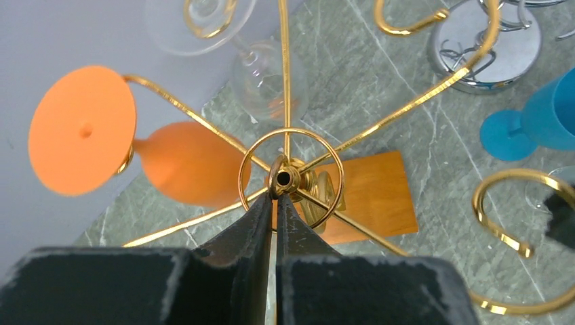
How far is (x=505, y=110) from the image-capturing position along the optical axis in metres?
0.420

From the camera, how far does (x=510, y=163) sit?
41.3 cm

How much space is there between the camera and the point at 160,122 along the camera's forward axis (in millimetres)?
494

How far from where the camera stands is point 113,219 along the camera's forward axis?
1.804 ft

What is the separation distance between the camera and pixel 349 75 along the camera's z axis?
0.478 metres

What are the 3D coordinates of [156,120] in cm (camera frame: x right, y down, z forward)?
(-21.6, -7.2, 48.4)

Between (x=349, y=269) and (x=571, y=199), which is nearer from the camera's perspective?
(x=349, y=269)

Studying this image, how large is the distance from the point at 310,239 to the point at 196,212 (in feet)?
1.519

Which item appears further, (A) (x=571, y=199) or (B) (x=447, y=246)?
(B) (x=447, y=246)

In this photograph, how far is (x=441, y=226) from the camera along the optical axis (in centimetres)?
42.4

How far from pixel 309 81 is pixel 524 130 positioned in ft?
0.988

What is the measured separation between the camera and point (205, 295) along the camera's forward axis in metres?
0.043

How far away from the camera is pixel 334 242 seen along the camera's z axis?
0.439m

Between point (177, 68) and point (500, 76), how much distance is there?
18.38 inches

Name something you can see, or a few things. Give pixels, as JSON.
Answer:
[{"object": "gold wire rack", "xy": [286, 81]}]

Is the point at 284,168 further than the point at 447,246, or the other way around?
the point at 447,246

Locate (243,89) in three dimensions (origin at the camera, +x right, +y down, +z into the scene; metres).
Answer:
(-0.076, -0.130, 0.508)

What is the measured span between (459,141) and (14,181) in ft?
2.048
